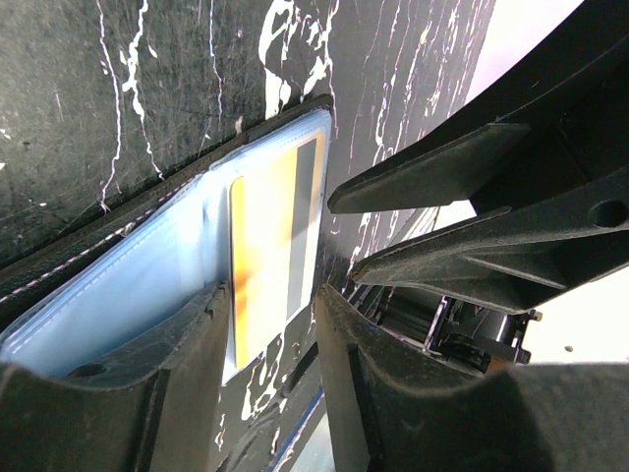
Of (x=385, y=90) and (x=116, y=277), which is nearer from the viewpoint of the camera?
(x=116, y=277)

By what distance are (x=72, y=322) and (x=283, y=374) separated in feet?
0.648

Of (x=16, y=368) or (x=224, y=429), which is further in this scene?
(x=224, y=429)

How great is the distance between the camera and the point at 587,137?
16.0 centimetres

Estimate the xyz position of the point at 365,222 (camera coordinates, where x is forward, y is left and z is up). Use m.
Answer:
(0.320, -0.037, 0.010)

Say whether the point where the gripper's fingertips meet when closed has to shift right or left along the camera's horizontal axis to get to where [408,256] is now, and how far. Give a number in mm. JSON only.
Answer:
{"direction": "right", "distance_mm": 49}

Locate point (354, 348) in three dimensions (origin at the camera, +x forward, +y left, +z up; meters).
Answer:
(0.087, -0.008, -0.023)

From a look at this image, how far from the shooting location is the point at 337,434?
0.097m

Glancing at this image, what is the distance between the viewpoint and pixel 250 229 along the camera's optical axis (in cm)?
14.0

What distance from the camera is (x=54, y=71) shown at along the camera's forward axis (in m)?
0.072

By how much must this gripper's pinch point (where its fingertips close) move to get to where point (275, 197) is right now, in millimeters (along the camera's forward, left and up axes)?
(-1, -2, 33)

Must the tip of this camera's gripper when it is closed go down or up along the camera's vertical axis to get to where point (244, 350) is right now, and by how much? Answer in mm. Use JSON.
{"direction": "down", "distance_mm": 26}

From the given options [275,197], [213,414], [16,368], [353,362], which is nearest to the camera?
[16,368]

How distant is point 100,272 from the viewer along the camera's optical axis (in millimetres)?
88

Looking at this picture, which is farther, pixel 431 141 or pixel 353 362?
pixel 431 141

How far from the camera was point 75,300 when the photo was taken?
0.082 m

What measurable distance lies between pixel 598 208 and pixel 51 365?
0.492ft

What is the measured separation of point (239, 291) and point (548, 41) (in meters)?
0.139

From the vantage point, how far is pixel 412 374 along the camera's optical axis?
72 mm

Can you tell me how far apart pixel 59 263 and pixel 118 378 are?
3.4 cm

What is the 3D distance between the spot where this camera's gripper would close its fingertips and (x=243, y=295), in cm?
1.0

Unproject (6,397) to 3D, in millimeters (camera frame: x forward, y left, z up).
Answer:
(31, 24, -13)

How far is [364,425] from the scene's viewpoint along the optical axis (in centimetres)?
7.0

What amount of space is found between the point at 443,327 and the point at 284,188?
356 mm

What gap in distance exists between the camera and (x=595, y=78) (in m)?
0.151

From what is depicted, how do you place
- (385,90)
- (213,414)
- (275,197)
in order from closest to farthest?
(213,414) < (275,197) < (385,90)
